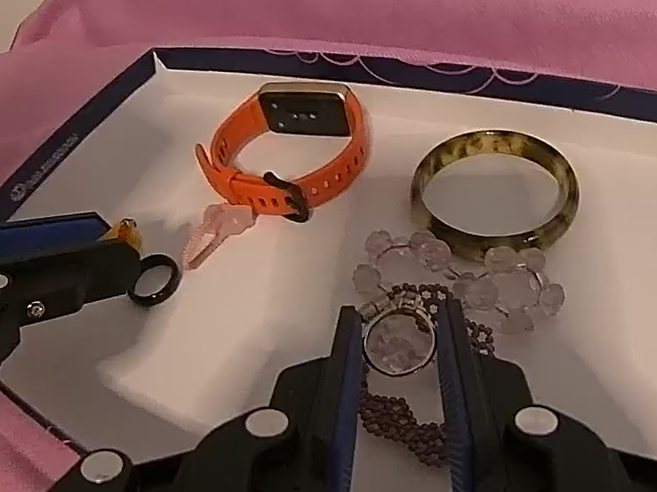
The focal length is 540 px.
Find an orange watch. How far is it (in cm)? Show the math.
Position in the image: (283, 108)
Edge pixels: (228, 202), (353, 95)
Size in pixels = √((353 − 228)² + (202 − 95)²) = 165 px
Actual size ≈ 6.7 cm
Depth = focal length × actual size ÷ size in pixels = 540 × 6.7 ÷ 165 = 21.9 cm
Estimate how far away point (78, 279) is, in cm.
12.9
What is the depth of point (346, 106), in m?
0.221
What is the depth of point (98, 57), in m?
0.354
